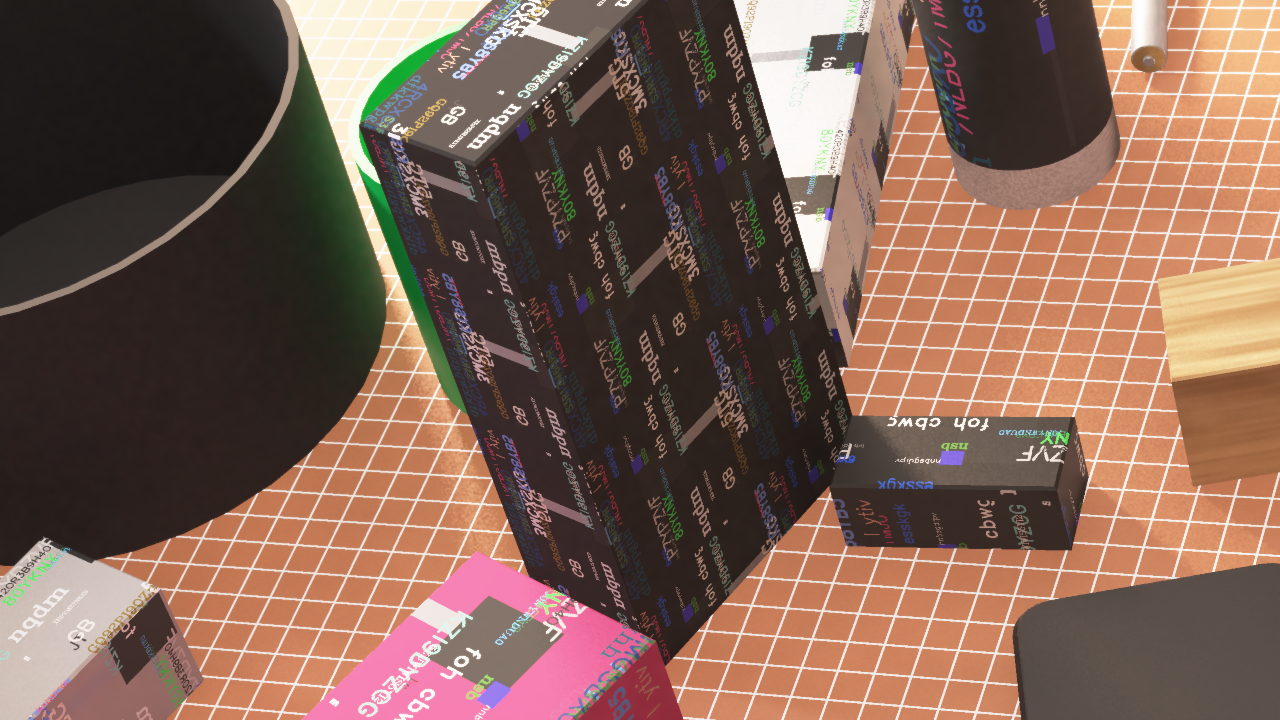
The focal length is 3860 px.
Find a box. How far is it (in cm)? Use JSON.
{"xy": [960, 482], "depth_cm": 99.0}
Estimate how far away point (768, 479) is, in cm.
101.1
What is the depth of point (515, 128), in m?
0.89
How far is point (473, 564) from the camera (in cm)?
92.9
